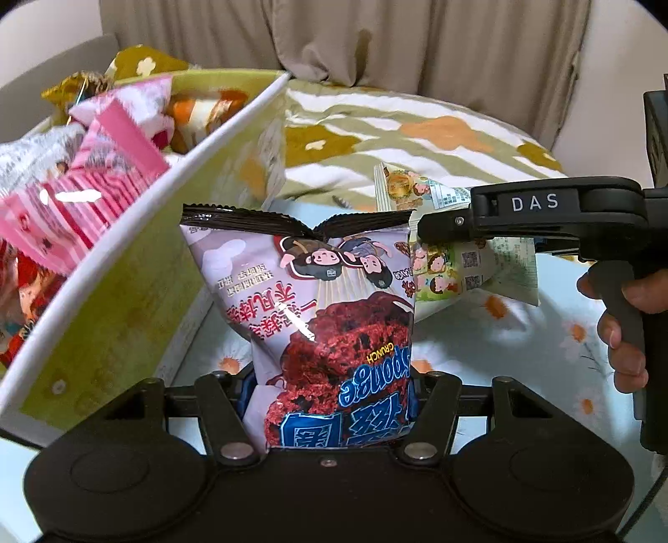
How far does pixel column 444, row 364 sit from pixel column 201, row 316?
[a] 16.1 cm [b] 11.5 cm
[a]
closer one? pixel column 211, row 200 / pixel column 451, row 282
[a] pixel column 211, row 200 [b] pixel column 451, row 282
[a]
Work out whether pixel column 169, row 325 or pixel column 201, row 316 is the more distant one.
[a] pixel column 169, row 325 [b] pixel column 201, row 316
[b]
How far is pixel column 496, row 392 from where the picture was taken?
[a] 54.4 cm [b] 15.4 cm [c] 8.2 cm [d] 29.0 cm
[c]
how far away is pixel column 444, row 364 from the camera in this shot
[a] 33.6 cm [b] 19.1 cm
[b]
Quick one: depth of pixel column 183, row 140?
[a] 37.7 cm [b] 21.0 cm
[b]
